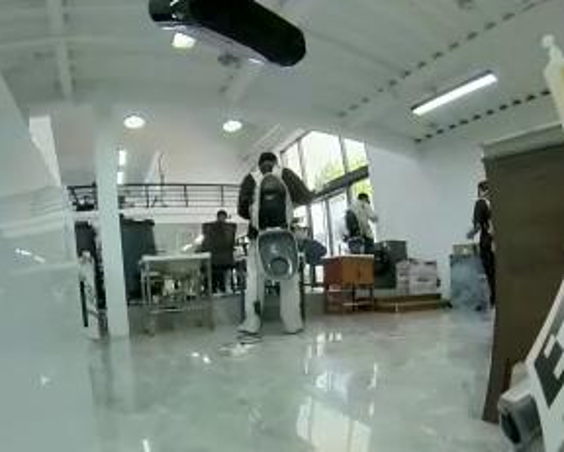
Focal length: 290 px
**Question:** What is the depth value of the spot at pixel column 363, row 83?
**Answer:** approx. 410.7 centimetres

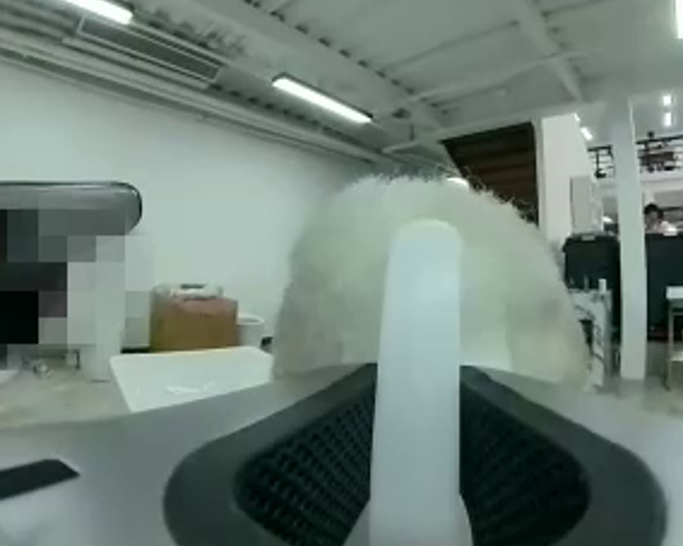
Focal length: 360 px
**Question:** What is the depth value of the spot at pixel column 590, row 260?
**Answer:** approx. 304.2 centimetres

